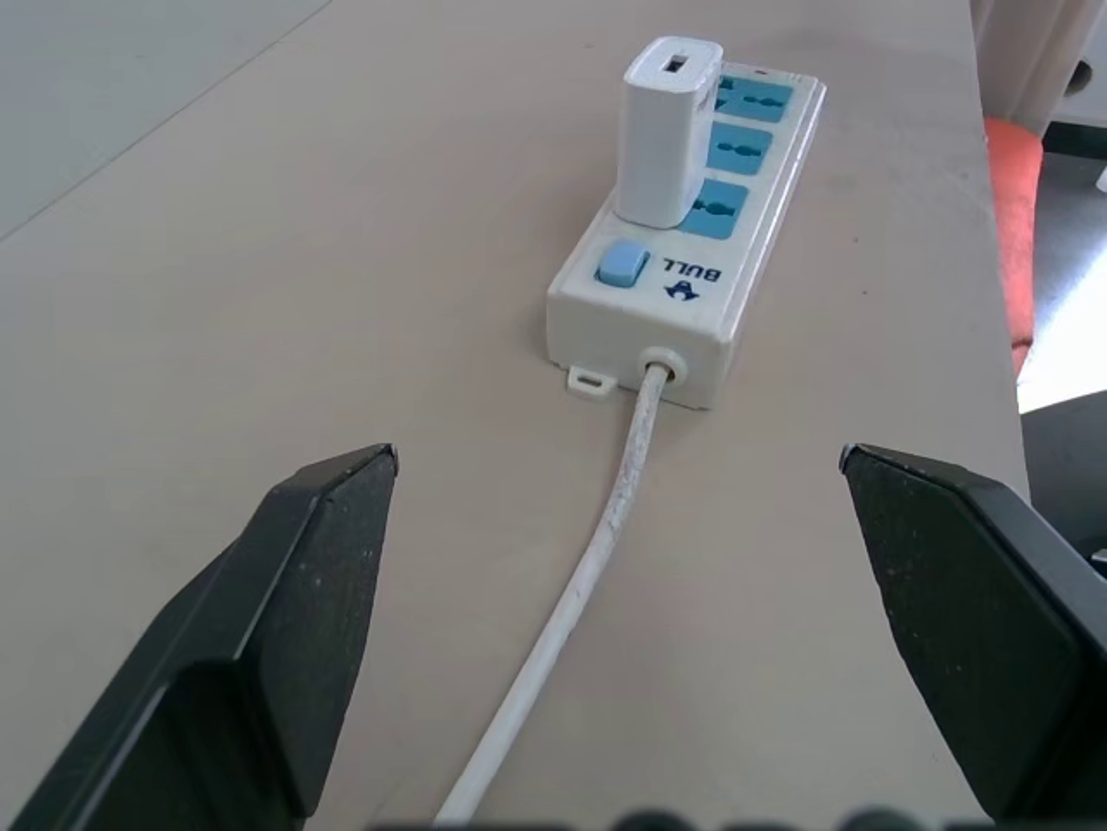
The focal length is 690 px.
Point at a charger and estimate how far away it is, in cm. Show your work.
Pixel: (666, 135)
Endpoints: (651, 227), (677, 37)
Size in pixels = √((677 - 651)² + (227 - 37)²) = 192 px
Actual size ≈ 5.5 cm
Distance from the camera = focal length × actual size / size in pixels = 690 × 5.5 / 192 = 19.8 cm
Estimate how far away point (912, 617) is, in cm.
8.4
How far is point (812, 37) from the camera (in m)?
0.382
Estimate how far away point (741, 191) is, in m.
0.227
